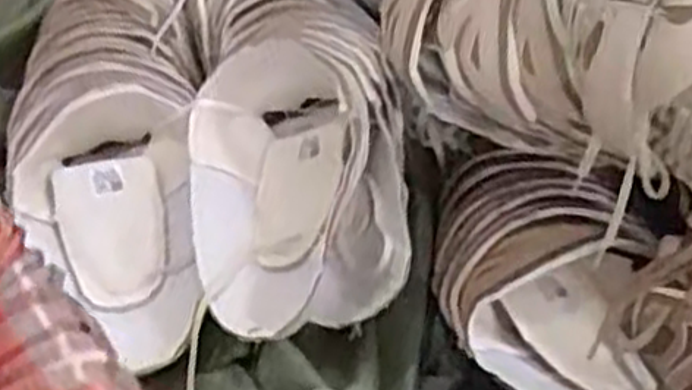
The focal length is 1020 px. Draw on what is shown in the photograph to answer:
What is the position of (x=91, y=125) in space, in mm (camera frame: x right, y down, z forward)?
(-212, -58, 840)

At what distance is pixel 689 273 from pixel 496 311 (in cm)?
14.3

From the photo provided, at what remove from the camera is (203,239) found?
76.2 centimetres

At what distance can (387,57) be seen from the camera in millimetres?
819

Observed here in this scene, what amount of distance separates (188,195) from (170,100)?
0.088 meters

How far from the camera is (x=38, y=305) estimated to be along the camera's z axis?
0.342m

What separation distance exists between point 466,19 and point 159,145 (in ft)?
0.886

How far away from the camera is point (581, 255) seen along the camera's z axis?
0.765 metres

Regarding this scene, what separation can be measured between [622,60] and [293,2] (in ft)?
1.141

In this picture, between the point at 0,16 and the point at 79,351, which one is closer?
the point at 79,351

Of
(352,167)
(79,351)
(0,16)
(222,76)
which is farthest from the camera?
(0,16)

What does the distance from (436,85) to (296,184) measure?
0.141m

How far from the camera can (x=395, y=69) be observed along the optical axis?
0.820 m

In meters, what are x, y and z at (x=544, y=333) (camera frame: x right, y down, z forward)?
(0.149, 0.104, 0.769)

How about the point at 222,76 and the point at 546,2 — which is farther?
the point at 222,76

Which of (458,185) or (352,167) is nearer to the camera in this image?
(352,167)

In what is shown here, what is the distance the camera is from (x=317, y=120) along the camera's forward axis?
807 millimetres

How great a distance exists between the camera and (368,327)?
0.744 metres

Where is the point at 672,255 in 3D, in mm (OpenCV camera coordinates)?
(248, 46, 780)

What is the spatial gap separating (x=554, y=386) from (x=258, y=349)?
221 mm

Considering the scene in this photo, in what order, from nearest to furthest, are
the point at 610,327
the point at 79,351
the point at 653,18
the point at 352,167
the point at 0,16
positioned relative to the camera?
1. the point at 79,351
2. the point at 653,18
3. the point at 352,167
4. the point at 610,327
5. the point at 0,16

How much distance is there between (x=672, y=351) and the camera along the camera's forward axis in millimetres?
738

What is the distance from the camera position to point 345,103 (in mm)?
733
